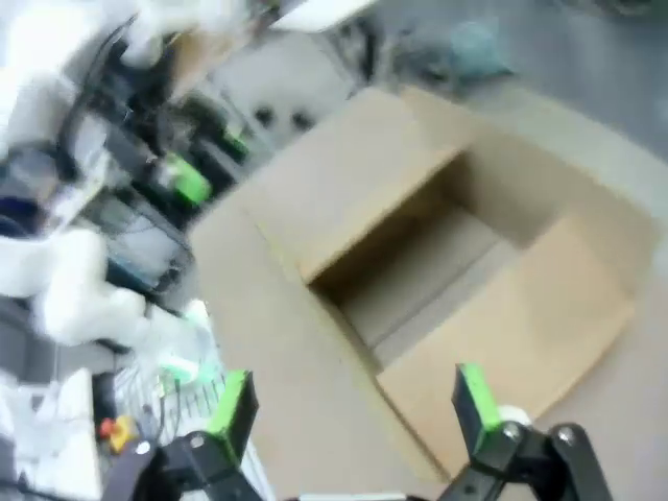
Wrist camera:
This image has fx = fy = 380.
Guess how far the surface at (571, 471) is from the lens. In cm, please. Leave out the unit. 7
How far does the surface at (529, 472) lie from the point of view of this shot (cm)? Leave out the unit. 8
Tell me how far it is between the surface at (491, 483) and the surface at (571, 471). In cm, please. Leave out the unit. 2
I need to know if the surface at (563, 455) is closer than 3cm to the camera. No
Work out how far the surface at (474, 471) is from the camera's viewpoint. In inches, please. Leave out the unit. 3
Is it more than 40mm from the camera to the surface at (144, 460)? Yes
